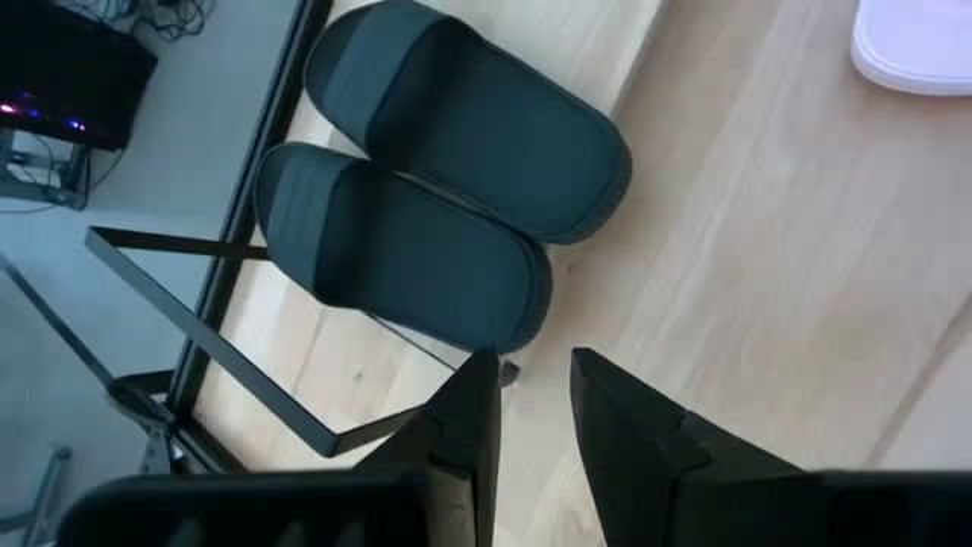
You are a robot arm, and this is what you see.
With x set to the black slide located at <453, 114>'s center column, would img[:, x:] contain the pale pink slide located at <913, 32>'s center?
Yes.
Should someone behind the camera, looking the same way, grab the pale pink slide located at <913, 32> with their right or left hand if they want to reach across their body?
Left.
